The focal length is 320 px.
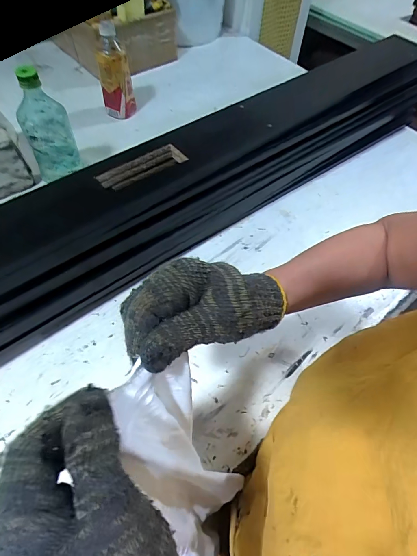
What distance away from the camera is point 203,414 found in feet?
1.428

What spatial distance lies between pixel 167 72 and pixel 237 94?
21.0 cm

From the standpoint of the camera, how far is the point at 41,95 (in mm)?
508

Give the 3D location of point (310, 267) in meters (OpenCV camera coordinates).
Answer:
(0.096, -0.010, 0.307)

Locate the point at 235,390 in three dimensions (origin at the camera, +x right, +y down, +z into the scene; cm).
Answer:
(3.7, 15.7, 45.4)

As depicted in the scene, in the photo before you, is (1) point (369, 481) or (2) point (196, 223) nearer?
(1) point (369, 481)

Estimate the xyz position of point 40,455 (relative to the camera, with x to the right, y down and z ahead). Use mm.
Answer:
(-82, 86, 158)

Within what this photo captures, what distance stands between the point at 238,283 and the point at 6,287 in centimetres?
34.8

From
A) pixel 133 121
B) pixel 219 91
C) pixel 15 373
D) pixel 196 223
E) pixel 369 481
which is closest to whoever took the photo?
pixel 369 481

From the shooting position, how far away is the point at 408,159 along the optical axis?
31.16 inches

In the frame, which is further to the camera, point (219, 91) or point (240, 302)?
point (219, 91)

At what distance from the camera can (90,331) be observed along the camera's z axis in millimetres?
490

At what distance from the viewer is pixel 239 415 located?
437mm

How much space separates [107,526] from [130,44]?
1.060 meters

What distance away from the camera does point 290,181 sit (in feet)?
2.150

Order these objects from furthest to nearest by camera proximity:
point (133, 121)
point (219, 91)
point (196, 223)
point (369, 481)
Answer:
point (219, 91), point (133, 121), point (196, 223), point (369, 481)

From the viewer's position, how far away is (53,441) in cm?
16.6

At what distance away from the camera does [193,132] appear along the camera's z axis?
0.509 metres

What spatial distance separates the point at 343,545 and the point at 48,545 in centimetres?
14.5

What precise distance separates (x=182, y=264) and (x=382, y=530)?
0.591ft

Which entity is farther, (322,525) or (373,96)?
(373,96)

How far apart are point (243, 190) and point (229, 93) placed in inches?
21.60

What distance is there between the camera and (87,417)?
0.169 meters
